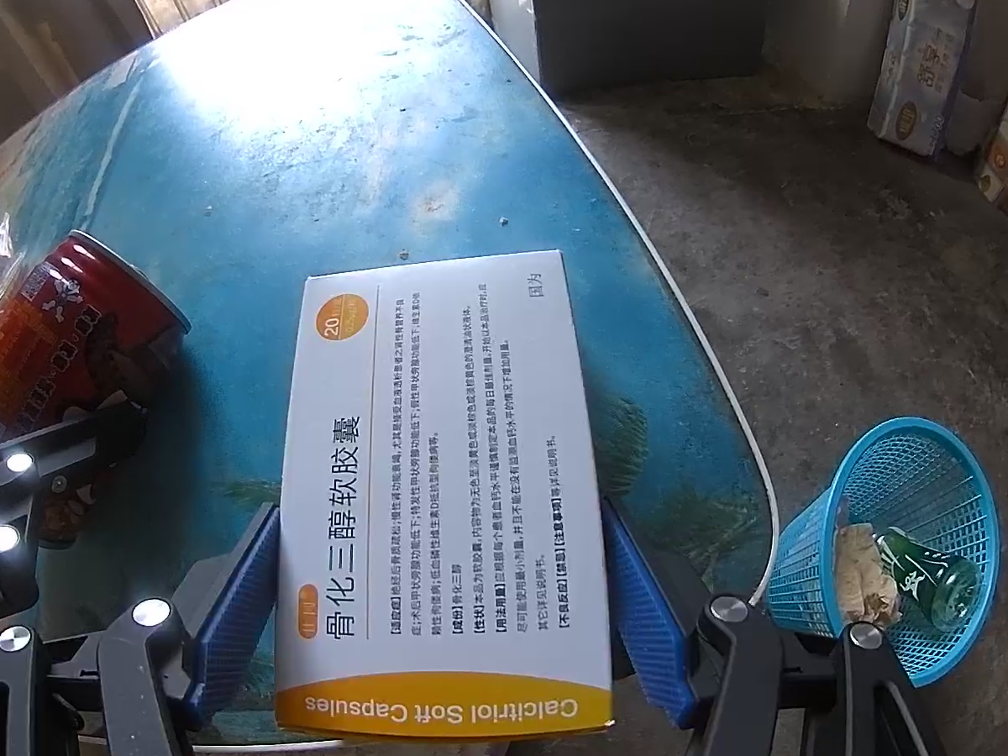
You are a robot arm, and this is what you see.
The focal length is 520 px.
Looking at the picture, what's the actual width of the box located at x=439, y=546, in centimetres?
Around 7.0 cm, I'd say.

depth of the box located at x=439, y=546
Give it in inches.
4.1 in, roughly.

